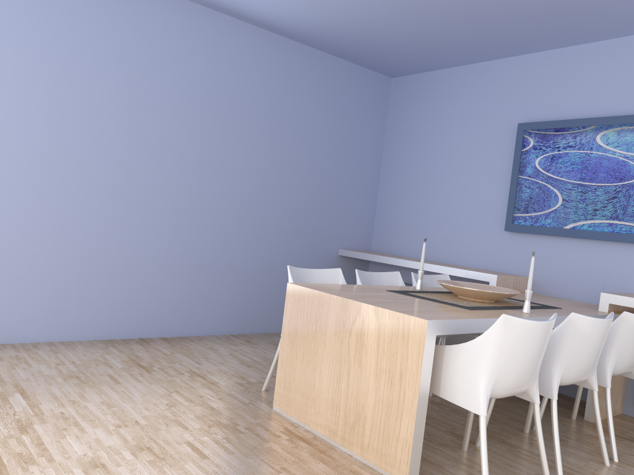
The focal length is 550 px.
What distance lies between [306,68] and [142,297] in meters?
2.53

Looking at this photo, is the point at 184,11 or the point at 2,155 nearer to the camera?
the point at 2,155

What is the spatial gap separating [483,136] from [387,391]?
3.15 meters

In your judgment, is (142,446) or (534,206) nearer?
(142,446)

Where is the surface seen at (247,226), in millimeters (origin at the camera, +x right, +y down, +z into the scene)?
(-617, -102, 4866)

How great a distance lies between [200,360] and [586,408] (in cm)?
262

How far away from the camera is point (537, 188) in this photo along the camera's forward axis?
439 cm

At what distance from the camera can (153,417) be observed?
9.04 feet

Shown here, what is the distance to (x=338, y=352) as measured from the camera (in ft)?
8.87

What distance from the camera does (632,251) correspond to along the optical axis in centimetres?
387

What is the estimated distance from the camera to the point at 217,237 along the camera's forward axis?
469cm

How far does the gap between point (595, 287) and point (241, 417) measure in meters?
2.77

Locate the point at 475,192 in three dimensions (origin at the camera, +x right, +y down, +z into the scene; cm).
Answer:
(142, -41, 492)

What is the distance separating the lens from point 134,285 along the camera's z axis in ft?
14.0

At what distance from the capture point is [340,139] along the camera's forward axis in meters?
5.46

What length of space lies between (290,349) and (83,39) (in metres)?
2.66

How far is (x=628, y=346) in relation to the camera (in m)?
3.02

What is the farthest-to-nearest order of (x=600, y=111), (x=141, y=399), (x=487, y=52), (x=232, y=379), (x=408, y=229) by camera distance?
(x=408, y=229) → (x=487, y=52) → (x=600, y=111) → (x=232, y=379) → (x=141, y=399)

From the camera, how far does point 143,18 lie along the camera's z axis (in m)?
4.13

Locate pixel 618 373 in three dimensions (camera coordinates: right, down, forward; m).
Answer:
(1.70, 0.77, 3.09)

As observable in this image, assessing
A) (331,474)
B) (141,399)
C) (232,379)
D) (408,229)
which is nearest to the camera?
(331,474)

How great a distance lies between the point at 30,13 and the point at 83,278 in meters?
1.83

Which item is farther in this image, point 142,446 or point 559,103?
point 559,103
